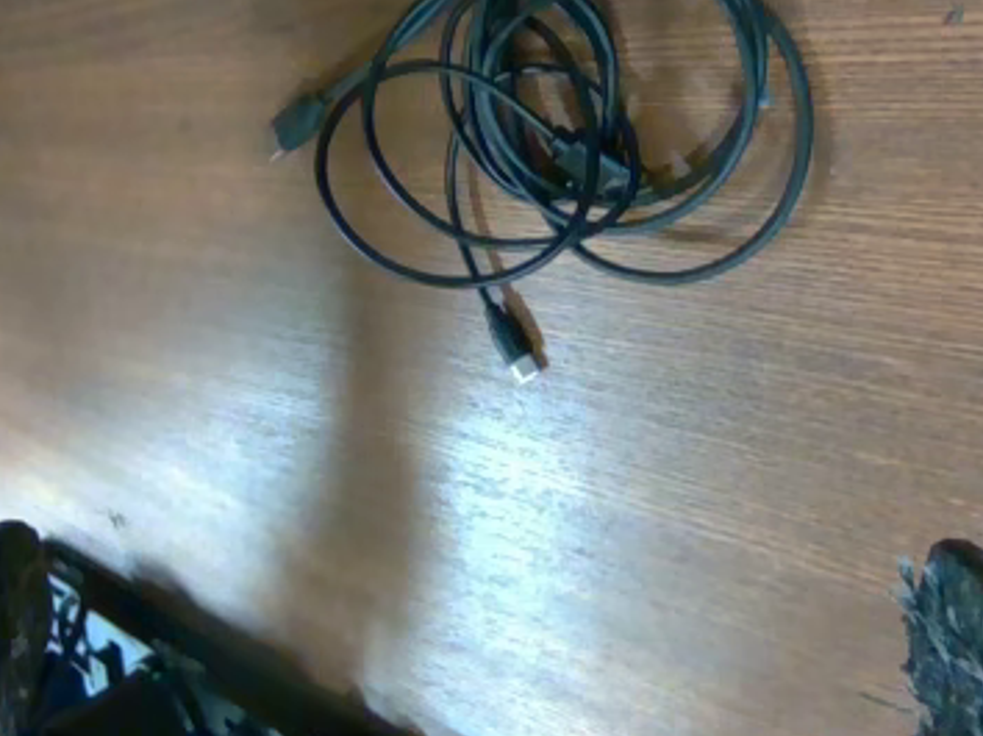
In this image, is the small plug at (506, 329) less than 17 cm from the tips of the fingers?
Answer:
no
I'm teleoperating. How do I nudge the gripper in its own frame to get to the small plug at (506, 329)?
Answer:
right by 0.5 cm, down by 8.6 cm, forward by 20.4 cm
